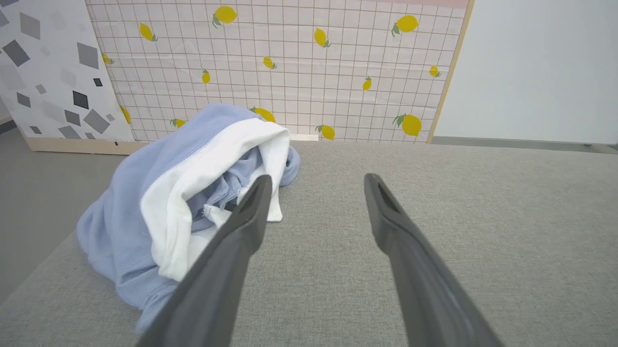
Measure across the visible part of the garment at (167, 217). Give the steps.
Physical size ≈ 20.4 cm
Endpoints: (100, 272), (280, 126)
Apparent size = √((280 - 100)² + (272 - 126)²) = 232 px
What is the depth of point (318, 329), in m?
0.171
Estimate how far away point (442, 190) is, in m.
0.310
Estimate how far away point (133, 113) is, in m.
0.897
